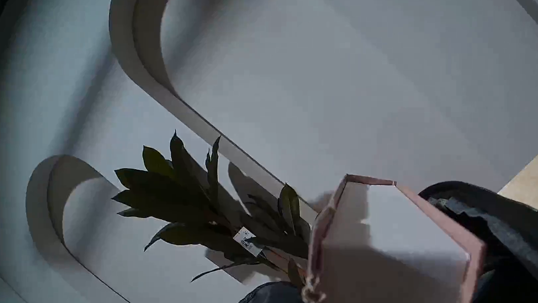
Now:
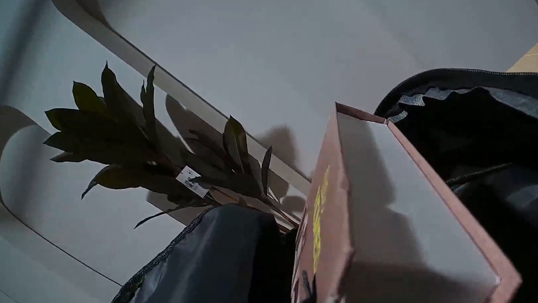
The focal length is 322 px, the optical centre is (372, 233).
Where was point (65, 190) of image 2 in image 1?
[128, 242]
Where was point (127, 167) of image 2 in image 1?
[188, 225]
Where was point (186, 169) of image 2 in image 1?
[243, 230]
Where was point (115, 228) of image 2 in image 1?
[172, 279]
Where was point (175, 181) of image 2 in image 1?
[232, 240]
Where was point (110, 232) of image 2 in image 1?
[167, 282]
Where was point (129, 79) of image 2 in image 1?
[194, 145]
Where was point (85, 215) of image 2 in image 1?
[146, 264]
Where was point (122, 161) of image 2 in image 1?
[184, 219]
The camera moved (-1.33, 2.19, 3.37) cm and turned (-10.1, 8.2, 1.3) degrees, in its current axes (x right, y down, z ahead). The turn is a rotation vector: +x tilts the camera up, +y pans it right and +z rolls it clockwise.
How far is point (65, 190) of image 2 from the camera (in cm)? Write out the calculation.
Match in image 1: (128, 242)
Lens distortion: too large to triangulate
Estimated depth ~ 146.2 cm
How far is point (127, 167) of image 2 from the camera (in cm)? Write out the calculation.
Match in image 1: (188, 225)
Lens distortion: too large to triangulate
Estimated depth ~ 108.8 cm
